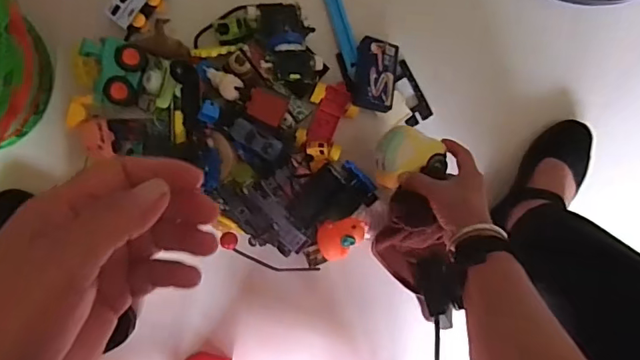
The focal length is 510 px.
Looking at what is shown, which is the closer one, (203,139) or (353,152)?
(203,139)

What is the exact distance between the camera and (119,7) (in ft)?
2.006

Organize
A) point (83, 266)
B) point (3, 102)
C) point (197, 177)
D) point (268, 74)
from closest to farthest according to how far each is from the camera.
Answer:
point (83, 266) → point (197, 177) → point (3, 102) → point (268, 74)

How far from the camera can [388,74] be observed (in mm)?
660

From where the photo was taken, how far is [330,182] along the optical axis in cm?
65.7

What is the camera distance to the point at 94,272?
20.2 cm

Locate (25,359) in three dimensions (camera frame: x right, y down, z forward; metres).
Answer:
(-0.110, 0.067, 0.189)

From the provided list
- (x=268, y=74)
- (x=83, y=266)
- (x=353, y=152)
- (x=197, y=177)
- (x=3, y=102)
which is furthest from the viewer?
(x=353, y=152)

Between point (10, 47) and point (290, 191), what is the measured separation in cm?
33.3

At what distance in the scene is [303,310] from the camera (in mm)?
711

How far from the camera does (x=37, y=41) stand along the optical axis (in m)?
0.615

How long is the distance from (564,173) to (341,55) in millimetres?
340

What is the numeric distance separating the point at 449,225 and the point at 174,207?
33.9 cm

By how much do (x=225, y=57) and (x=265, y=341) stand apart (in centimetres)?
38.8

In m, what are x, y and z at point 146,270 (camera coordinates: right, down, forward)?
(-0.089, 0.047, 0.261)

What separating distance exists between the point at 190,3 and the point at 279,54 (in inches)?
6.05

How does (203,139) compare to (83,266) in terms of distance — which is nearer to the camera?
(83,266)

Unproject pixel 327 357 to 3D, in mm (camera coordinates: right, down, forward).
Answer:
(10, 248, 709)

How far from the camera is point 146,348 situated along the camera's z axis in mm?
685

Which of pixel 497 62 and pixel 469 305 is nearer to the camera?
pixel 469 305

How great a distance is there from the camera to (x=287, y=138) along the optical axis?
62.7 cm

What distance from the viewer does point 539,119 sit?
739 mm

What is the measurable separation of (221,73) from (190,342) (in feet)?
1.202
